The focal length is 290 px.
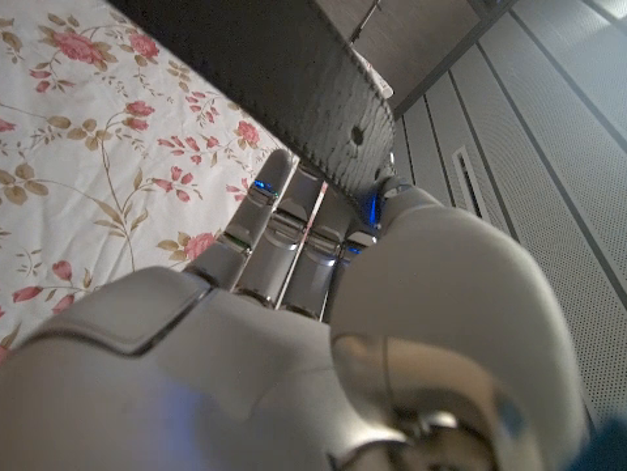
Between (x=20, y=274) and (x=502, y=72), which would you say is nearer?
(x=20, y=274)

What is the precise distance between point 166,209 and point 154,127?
0.458ft

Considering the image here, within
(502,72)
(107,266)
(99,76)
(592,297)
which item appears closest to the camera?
(107,266)

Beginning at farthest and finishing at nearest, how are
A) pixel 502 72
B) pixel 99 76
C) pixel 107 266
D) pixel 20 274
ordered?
pixel 502 72 → pixel 99 76 → pixel 107 266 → pixel 20 274

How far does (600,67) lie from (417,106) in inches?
40.44

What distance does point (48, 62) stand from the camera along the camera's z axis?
413 mm

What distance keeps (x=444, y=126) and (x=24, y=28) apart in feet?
6.106

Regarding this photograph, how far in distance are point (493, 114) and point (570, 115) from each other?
36.5 cm

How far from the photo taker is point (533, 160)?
1.250 meters

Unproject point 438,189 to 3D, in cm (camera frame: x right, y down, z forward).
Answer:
(68.9, -23.5, 162.4)

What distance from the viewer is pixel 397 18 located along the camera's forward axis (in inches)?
71.08

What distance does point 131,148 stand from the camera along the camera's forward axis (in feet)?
1.413

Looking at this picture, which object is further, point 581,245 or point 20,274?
point 581,245

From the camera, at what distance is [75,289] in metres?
0.322

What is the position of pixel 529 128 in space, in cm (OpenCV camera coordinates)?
(96.6, -43.8, 132.6)

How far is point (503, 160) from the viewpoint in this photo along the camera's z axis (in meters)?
1.369

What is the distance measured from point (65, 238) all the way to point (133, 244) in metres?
0.069

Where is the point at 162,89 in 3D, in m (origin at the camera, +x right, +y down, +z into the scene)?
(-0.263, -0.234, 0.510)

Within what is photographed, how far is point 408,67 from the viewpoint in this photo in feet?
6.635

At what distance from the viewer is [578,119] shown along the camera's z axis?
1.178 metres

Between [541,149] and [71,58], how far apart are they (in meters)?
1.549

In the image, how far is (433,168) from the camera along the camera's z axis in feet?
5.682

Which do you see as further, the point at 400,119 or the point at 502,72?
the point at 400,119
